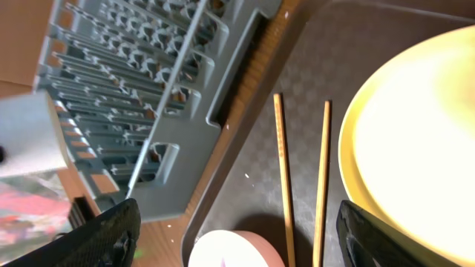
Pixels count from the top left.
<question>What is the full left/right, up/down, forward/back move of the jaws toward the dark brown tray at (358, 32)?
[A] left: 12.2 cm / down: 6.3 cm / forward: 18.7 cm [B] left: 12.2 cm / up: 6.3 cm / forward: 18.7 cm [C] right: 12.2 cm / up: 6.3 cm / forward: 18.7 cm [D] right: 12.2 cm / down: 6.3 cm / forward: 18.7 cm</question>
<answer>C</answer>
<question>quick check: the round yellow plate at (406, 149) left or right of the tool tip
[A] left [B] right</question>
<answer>B</answer>
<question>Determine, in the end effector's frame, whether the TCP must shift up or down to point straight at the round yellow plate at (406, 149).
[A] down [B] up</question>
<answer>A</answer>
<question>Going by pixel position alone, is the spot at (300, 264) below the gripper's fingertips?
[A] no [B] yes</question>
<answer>B</answer>
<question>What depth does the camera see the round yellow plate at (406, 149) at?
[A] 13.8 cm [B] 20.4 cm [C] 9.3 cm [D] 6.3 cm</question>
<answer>B</answer>
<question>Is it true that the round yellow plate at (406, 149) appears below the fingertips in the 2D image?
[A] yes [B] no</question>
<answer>B</answer>
